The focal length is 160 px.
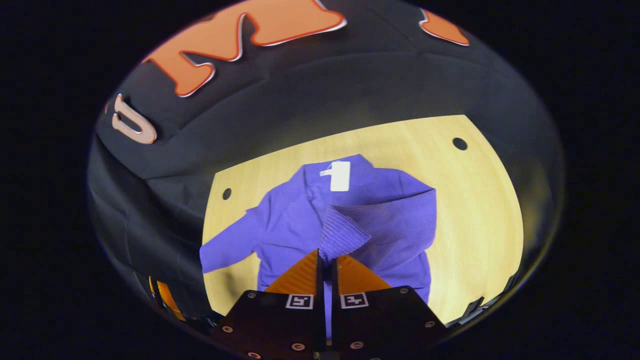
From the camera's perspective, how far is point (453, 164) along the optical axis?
341mm

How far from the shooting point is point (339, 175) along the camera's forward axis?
16.86 inches

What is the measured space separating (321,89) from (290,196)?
1.051 feet

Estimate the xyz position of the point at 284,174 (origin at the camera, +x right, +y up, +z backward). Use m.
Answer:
(-0.119, 0.038, -0.507)

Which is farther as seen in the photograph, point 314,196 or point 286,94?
point 314,196

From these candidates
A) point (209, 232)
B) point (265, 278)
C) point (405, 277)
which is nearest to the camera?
point (405, 277)

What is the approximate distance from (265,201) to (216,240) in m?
0.269

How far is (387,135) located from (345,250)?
1.475ft

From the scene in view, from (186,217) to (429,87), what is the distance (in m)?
1.242

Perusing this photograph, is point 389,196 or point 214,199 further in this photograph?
point 214,199

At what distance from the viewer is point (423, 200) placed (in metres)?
0.319

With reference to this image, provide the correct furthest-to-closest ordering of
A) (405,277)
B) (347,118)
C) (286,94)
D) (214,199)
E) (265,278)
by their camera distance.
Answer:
(214,199) > (347,118) > (265,278) > (286,94) > (405,277)

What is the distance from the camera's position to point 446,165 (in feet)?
1.143

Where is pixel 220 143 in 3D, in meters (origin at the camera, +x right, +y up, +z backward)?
(-0.323, 0.151, -0.422)

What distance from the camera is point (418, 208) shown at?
12.33 inches

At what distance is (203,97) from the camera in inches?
9.01

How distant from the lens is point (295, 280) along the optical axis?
8.8 cm

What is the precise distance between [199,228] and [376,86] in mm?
1126

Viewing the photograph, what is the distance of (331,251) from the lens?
0.132 metres

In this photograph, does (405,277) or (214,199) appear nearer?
(405,277)

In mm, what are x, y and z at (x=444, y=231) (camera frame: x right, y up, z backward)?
(282, -121, -274)

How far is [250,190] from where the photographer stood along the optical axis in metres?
0.521

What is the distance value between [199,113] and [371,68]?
41.1cm
